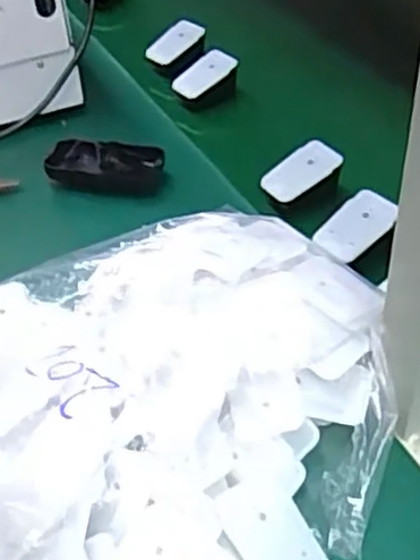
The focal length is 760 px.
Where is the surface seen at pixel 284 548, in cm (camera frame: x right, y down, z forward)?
(4.2, 15.1, 43.5)

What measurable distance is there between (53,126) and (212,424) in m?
0.452

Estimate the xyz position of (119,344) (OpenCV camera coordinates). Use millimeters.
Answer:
(-60, 42, 505)

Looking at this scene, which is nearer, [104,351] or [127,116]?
[104,351]

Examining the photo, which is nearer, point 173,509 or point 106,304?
point 173,509

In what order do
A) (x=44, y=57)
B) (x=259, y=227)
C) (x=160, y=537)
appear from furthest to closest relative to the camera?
1. (x=44, y=57)
2. (x=259, y=227)
3. (x=160, y=537)

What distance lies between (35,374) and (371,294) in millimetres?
233

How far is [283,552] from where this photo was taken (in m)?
0.433

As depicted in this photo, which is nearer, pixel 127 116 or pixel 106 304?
pixel 106 304

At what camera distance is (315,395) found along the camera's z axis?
0.495 metres

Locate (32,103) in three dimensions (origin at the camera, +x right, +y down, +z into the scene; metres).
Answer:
(-0.189, -0.187, 0.804)

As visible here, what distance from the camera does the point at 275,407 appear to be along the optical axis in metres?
0.490

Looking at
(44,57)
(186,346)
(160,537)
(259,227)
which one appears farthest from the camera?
(44,57)

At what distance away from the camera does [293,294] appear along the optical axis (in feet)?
1.724

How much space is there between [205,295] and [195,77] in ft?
1.289

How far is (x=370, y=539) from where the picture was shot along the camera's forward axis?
17.52 inches

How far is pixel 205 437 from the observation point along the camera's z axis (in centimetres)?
47.0

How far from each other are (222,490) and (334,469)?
6.9 cm

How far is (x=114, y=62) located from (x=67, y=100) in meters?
0.137

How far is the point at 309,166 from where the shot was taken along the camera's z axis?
0.692 m

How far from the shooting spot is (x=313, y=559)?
0.434 meters

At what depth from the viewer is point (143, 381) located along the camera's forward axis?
1.574ft

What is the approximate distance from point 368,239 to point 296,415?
0.675ft
